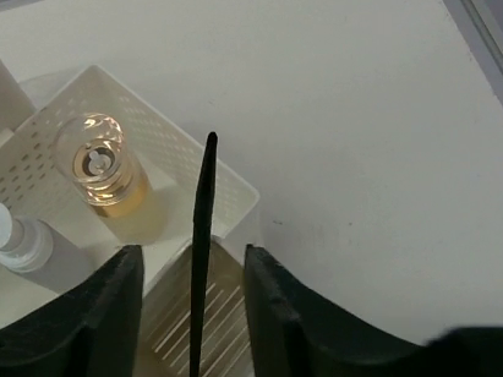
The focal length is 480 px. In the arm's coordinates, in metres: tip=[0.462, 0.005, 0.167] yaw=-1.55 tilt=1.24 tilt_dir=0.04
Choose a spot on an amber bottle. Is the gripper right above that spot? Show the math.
Amber bottle: pixel (103, 169)
Going straight down, the gripper lands at: (199, 278)
Offset right in the image: about -0.048 m
Offset up in the image: about 0.060 m
Image right, in the arm's axes = (cos(yaw), sin(yaw)) = (cos(-1.55), sin(-1.55)) = (0.021, -1.000)
Image up, in the arm's axes = (-sin(yaw), cos(yaw)) = (1.000, 0.021)
Move = offset right * image right + offset up * image up = -0.048 * (0.021, -1.000) + 0.060 * (1.000, 0.021) = (0.059, 0.049) m
New position = tip + move = (0.462, 0.005) + (0.059, 0.049) = (0.521, 0.054) m
Distance to move = sqrt(0.059^2 + 0.049^2) = 0.077 m
Lined up (within 0.02 m)? 0.077 >= 0.02, so no
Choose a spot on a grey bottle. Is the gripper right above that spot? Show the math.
Grey bottle: pixel (10, 238)
Going straight down, the gripper lands at: (199, 278)
Offset right in the image: about -0.087 m
Offset up in the image: about 0.024 m
Image right, in the arm's axes = (cos(yaw), sin(yaw)) = (cos(-1.55), sin(-1.55)) = (0.021, -1.000)
Image up, in the arm's axes = (-sin(yaw), cos(yaw)) = (1.000, 0.021)
Move = offset right * image right + offset up * image up = -0.087 * (0.021, -1.000) + 0.024 * (1.000, 0.021) = (0.022, 0.088) m
New position = tip + move = (0.462, 0.005) + (0.022, 0.088) = (0.484, 0.093) m
Distance to move = sqrt(0.022^2 + 0.088^2) = 0.091 m
Lined up (within 0.02 m)? 0.091 >= 0.02, so no
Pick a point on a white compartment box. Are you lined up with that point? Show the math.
White compartment box: pixel (37, 160)
Going straight down, the gripper lands at: (199, 278)
Offset right in the image: about -0.095 m
Offset up in the image: about 0.081 m
Image right, in the arm's axes = (cos(yaw), sin(yaw)) = (cos(-1.55), sin(-1.55)) = (0.021, -1.000)
Image up, in the arm's axes = (-sin(yaw), cos(yaw)) = (1.000, 0.021)
Move = offset right * image right + offset up * image up = -0.095 * (0.021, -1.000) + 0.081 * (1.000, 0.021) = (0.079, 0.097) m
New position = tip + move = (0.462, 0.005) + (0.079, 0.097) = (0.541, 0.102) m
Distance to move = sqrt(0.079^2 + 0.097^2) = 0.125 m
Lined up (within 0.02 m)? 0.125 >= 0.02, so no
